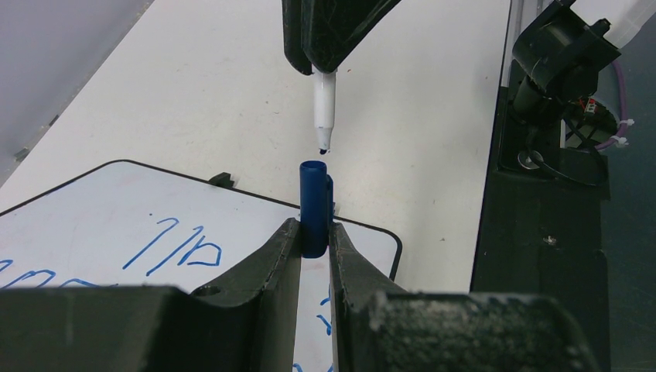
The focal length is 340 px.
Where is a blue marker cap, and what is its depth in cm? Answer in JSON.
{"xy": [315, 178], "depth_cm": 13.5}
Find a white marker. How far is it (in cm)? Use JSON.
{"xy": [324, 79], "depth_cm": 12.3}
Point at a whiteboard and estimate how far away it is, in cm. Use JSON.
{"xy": [110, 232], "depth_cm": 34.8}
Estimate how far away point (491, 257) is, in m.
0.381
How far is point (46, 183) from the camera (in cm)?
51.8
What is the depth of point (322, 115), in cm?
13.2
